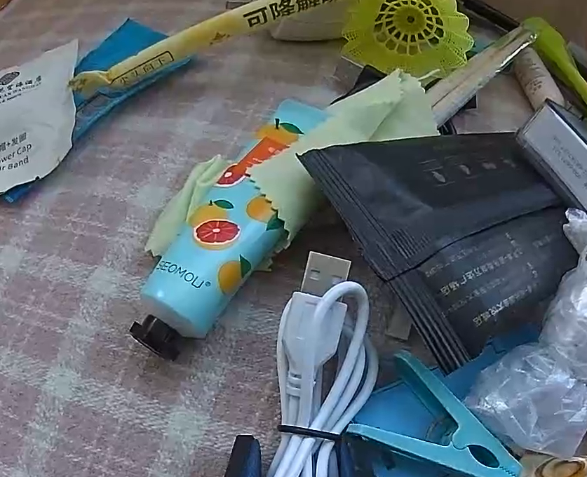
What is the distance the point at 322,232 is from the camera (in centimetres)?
15.6

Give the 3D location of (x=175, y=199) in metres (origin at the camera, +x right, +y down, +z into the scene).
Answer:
(-0.043, -0.015, 0.154)

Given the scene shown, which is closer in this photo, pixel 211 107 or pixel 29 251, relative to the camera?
pixel 29 251

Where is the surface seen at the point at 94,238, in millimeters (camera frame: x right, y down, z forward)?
(-76, -3, 154)

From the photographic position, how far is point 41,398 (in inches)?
4.73

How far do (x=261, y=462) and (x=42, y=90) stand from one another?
0.190 m

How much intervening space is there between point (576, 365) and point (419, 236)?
6.1 centimetres

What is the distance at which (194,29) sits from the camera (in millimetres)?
179

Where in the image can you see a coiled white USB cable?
[318, 400]

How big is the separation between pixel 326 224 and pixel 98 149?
10.8 cm

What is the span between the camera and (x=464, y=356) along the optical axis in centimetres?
10.4

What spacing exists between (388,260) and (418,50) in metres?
0.133

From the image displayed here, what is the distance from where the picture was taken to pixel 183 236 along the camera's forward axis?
0.133m

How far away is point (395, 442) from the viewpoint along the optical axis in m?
0.105

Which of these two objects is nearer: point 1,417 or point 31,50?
point 1,417

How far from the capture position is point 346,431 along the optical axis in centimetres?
10.7

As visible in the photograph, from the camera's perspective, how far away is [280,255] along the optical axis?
0.152 m
